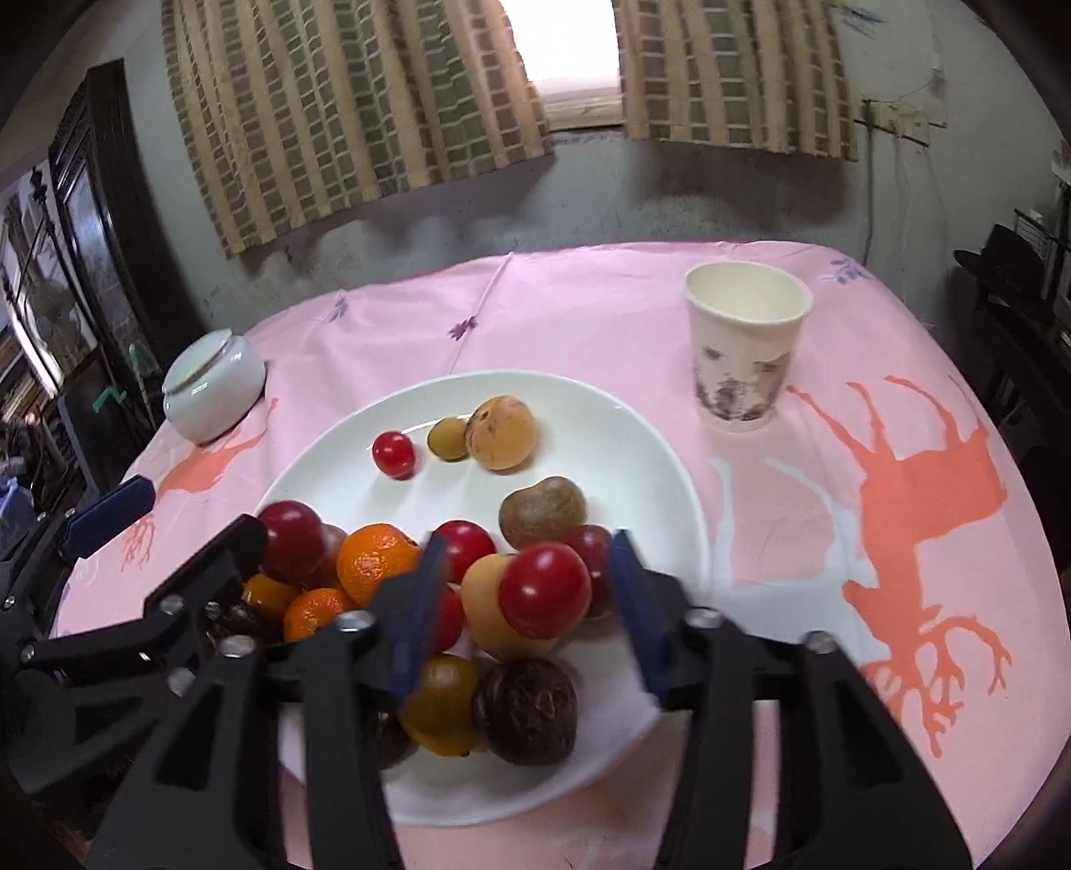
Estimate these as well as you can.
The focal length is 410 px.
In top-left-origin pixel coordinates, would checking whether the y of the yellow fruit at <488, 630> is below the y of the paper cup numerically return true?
no
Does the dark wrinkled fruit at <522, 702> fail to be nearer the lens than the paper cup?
no
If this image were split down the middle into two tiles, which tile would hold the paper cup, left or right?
right
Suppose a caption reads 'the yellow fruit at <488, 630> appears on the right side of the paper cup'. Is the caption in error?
yes
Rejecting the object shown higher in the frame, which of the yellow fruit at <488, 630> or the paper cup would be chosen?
the yellow fruit
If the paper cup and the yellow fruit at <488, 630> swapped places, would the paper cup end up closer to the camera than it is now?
yes
